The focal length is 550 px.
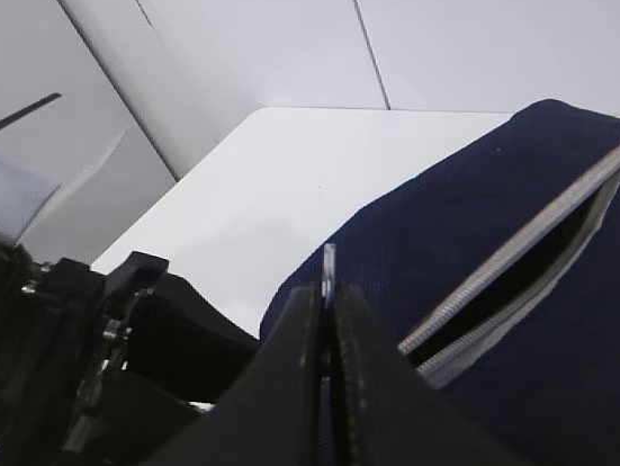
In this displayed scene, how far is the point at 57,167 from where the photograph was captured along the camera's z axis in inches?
43.22

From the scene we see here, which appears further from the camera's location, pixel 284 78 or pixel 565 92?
pixel 284 78

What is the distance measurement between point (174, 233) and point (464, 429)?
2.276 feet

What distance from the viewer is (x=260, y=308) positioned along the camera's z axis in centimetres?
56.4

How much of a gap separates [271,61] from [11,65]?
0.490 meters

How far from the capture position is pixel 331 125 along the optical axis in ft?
2.608

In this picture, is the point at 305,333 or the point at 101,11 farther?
the point at 101,11

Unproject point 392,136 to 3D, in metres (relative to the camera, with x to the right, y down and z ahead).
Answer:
(0.107, -0.125, 0.710)

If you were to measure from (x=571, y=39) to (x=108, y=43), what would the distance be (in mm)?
845

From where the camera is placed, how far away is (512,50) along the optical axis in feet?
1.945

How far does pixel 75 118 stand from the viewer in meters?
1.102

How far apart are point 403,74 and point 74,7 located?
683mm

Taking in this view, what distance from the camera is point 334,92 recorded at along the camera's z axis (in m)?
0.809

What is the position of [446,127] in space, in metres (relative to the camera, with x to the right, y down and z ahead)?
(0.170, -0.131, 0.677)

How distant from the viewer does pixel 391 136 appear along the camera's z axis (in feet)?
2.333

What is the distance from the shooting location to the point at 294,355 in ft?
0.293

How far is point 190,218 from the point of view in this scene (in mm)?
750

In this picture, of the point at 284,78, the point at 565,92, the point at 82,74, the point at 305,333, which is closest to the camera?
the point at 305,333

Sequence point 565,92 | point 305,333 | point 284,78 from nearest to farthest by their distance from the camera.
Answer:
1. point 305,333
2. point 565,92
3. point 284,78

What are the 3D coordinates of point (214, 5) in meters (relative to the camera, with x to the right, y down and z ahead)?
(-0.143, -0.341, 0.820)

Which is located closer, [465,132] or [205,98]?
[465,132]

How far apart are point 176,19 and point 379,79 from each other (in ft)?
1.236
